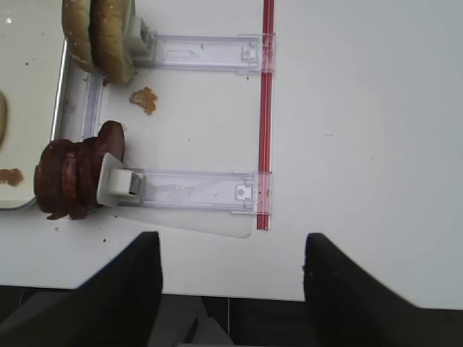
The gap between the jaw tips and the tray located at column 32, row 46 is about 33.4 cm.
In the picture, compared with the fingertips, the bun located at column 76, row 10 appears higher.
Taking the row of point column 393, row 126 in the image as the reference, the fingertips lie below it.
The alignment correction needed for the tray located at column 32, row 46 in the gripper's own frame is 19.4 cm to the left and 5.2 cm up.
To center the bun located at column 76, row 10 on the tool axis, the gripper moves 10.9 cm to the left and 8.2 cm up.
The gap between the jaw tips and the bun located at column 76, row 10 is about 22.1 cm.
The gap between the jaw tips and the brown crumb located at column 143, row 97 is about 24.9 cm.
